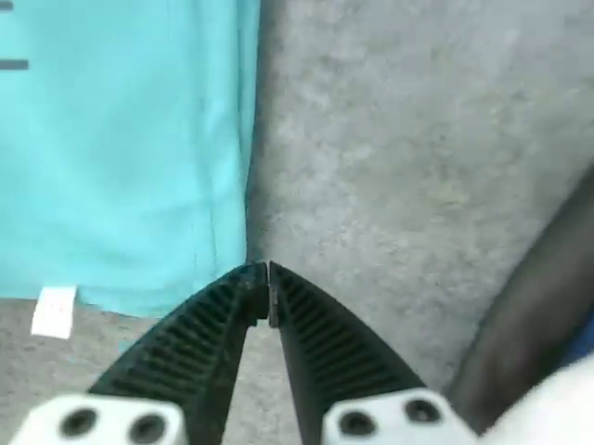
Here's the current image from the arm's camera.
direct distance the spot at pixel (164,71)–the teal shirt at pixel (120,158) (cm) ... 3.6
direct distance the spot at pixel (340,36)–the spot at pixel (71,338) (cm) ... 17.5
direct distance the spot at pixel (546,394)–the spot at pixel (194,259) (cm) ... 13.3
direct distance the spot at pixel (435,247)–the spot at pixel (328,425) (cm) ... 10.5
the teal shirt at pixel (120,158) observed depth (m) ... 0.152
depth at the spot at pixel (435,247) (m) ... 0.163
